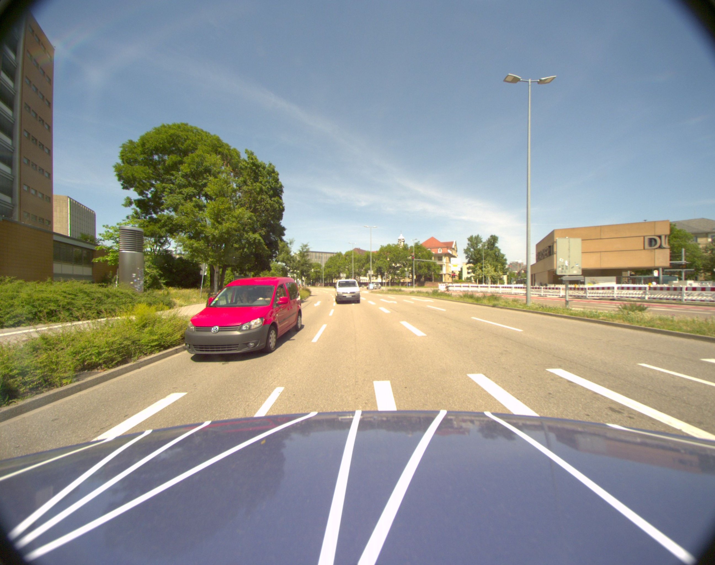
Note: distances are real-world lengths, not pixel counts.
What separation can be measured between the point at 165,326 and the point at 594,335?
466 inches

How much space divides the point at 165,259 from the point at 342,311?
29.9 m

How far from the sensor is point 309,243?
106ft

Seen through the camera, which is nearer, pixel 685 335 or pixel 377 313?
pixel 685 335

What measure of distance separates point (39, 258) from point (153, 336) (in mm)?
19332

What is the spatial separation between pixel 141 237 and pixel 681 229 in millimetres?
129352

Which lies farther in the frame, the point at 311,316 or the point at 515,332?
the point at 311,316

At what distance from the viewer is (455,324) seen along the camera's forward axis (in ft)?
31.6

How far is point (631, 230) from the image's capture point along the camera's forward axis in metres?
26.4

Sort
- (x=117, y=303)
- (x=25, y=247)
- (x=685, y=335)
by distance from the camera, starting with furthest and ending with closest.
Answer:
1. (x=25, y=247)
2. (x=117, y=303)
3. (x=685, y=335)

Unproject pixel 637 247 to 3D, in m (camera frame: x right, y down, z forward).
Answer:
(29.10, -3.97, 26.19)

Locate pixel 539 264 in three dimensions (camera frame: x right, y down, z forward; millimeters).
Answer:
(27949, -3184, 38940)

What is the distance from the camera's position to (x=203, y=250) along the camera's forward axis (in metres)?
8.54

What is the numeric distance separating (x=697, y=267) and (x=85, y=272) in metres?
134

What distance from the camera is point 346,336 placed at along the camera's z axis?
8.04 metres

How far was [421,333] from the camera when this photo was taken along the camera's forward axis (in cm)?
820

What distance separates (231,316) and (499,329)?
7981mm

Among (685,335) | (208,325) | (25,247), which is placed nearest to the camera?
(208,325)

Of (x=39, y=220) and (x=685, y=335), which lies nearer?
(x=685, y=335)

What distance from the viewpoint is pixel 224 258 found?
940 cm

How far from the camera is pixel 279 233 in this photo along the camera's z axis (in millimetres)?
30234

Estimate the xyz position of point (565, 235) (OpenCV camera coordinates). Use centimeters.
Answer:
(2376, -577, 2887)

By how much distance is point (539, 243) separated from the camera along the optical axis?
3917cm
